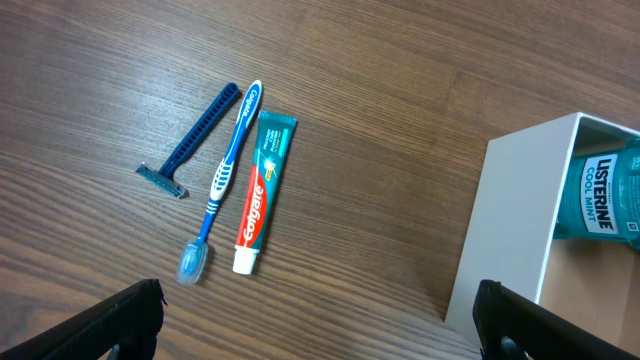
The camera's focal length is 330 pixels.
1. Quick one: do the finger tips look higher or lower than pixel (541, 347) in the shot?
The finger tips are higher in the shot.
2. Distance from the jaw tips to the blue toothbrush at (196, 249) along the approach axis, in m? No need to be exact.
0.15 metres forward.
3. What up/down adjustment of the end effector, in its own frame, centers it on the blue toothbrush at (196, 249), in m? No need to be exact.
Shift 0.10 metres down.
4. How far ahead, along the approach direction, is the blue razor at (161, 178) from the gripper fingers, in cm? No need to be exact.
Something like 18 centimetres.
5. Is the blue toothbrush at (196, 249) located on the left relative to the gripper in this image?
yes
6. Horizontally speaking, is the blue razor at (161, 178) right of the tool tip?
no
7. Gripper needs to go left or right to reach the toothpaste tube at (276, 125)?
Left, I think.
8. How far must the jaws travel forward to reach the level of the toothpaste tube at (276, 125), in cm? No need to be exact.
Around 22 centimetres to go.
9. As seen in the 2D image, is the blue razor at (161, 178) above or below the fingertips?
In the 2D image, the blue razor at (161, 178) is above the fingertips.
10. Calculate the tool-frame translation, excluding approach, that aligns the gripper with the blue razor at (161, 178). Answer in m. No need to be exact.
It's 0.14 metres left and 0.05 metres down.
